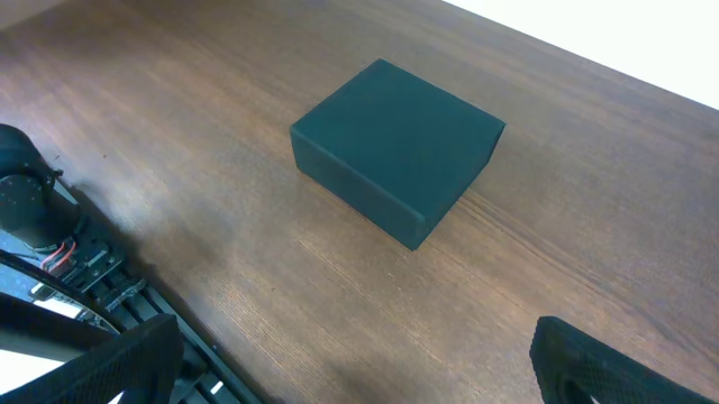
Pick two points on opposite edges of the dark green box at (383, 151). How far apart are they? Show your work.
Actual span ≈ 19.5 cm
Edges: (347, 202), (432, 85)
Apparent span = √((432 − 347)² + (202 − 85)²) = 145 px
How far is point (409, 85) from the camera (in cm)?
49.2
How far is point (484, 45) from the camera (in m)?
0.675
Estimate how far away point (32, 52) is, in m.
0.681
